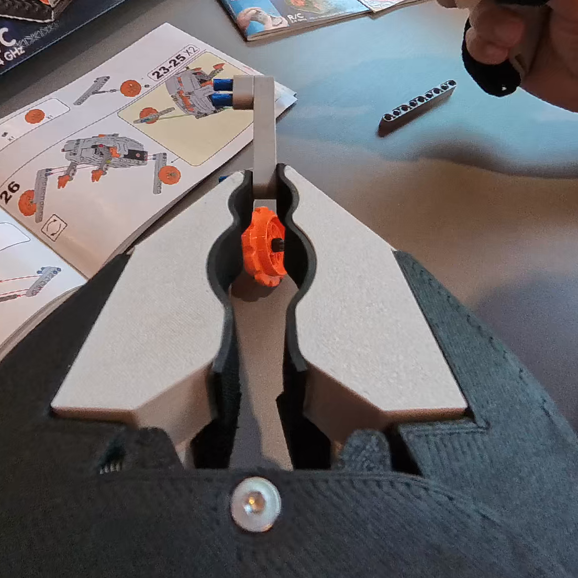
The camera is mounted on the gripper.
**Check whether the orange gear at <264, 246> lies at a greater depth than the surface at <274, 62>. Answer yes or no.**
No.

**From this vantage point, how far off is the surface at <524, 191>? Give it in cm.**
26.7 centimetres.

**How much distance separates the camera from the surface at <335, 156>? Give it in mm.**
263 millimetres.

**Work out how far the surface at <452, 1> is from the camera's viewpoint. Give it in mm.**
189 millimetres.

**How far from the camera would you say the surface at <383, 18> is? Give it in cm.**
32.3 centimetres.

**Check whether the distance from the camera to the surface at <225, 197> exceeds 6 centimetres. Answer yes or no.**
Yes.

